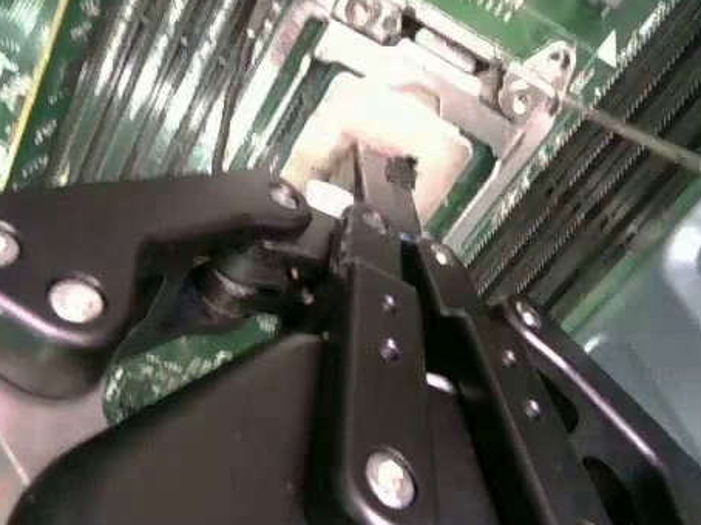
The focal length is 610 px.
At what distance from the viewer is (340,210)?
0.441ft

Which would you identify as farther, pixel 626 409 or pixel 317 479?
pixel 626 409

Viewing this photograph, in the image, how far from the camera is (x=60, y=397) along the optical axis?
0.069 metres

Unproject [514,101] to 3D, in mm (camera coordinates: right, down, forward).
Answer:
(43, -42, 157)

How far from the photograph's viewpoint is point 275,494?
0.065 meters

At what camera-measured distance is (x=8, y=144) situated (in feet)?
0.527

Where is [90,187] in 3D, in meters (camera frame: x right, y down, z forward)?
(-0.037, -0.011, 0.085)

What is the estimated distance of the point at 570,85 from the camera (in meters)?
0.159

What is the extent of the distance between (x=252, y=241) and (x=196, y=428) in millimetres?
46

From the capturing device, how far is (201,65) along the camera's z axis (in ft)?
0.491

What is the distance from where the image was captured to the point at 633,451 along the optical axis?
0.101 metres

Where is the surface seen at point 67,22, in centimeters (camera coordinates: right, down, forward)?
(-6.9, -5.9, 14.2)

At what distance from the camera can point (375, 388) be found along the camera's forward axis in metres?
0.076

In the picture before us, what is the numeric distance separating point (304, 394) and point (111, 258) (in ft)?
0.098

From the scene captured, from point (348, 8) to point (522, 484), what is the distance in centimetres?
11.3

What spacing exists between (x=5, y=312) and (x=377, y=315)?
1.92 inches

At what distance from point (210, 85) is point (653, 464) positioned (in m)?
0.125

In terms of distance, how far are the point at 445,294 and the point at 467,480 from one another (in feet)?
0.130

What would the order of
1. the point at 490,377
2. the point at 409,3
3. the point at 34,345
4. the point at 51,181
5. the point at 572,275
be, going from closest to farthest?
the point at 34,345 < the point at 490,377 < the point at 409,3 < the point at 51,181 < the point at 572,275

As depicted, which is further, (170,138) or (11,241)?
(170,138)

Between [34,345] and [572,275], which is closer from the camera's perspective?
[34,345]

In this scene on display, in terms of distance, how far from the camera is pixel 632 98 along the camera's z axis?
16.1 centimetres

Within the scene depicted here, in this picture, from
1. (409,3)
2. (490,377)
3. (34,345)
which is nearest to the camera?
(34,345)
